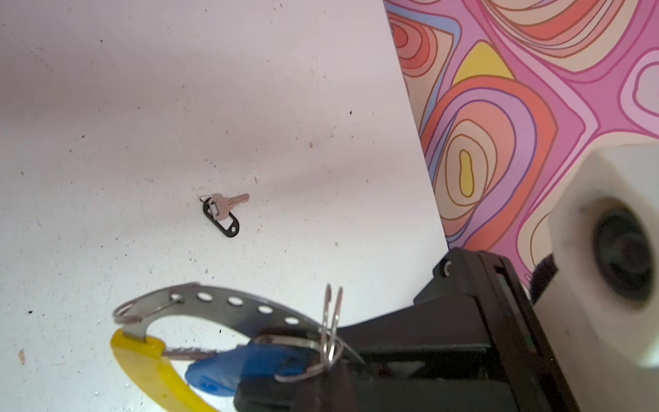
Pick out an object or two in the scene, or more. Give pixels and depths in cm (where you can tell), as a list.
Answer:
- blue tag (230, 372): 10.9 cm
- keyring (235, 301)
- black tag (220, 217): 37.8 cm
- yellow sleeve (164, 382): 12.5 cm

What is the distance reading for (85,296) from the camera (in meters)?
0.287

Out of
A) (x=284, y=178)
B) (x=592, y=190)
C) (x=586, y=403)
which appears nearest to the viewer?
(x=592, y=190)

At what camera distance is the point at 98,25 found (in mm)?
318

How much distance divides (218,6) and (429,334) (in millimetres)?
437

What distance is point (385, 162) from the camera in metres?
0.625

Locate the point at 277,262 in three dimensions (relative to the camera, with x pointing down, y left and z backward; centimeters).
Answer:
(6.2, 6.2, -42.8)

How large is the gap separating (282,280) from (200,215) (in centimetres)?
12.4

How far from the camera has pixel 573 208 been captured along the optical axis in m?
0.084

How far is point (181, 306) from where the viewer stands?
0.320 ft

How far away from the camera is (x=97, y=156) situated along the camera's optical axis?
0.304m

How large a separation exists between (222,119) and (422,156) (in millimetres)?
449

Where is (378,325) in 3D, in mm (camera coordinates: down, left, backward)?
(36, -16, -119)

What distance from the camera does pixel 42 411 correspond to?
26.1cm

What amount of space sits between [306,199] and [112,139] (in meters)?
0.237

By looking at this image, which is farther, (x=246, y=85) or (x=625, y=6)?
(x=625, y=6)

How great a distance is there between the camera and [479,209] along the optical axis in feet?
2.477

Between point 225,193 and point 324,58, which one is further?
point 324,58
